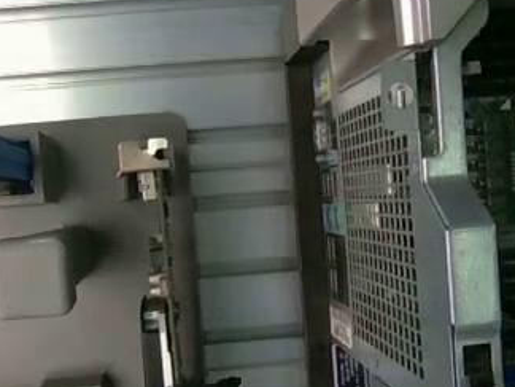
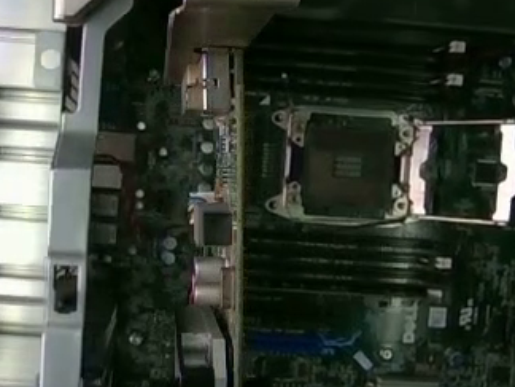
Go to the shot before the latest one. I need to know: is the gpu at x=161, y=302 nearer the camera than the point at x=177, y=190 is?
yep

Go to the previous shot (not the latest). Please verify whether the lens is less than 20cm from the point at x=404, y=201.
nope

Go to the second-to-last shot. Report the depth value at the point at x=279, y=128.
Close to 37.9cm.

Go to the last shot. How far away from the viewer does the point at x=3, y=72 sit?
The depth is 40.4cm.

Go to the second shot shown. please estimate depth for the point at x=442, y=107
Roughly 42.6cm from the viewpoint.

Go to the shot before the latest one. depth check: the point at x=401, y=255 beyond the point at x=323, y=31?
nope

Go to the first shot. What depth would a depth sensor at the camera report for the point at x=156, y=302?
Estimated at 29.4cm.

